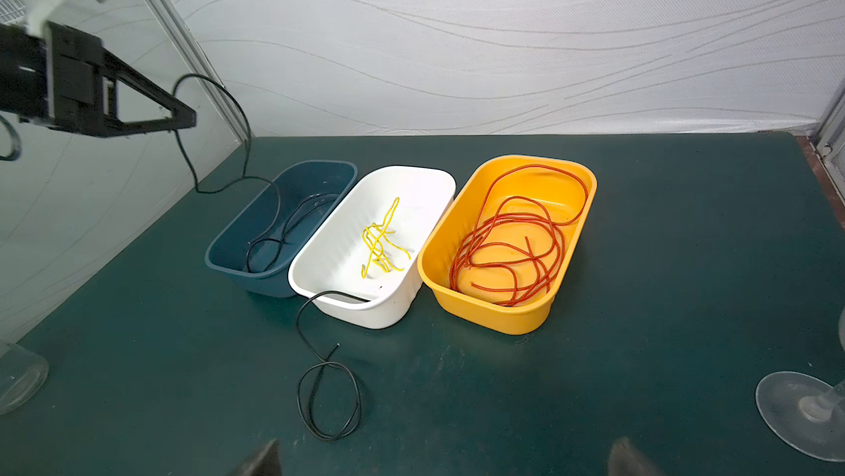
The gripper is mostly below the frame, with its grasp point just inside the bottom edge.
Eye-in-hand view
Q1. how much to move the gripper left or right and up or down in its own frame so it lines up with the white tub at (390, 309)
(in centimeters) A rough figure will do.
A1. 6 to the left; 12 down

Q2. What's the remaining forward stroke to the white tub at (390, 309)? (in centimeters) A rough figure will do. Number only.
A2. 27

